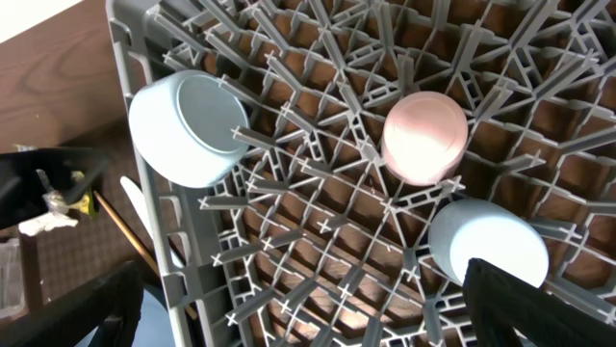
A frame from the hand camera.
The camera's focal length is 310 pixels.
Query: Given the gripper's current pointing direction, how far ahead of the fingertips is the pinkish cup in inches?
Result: 6 inches.
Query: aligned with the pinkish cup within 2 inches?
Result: Nope.
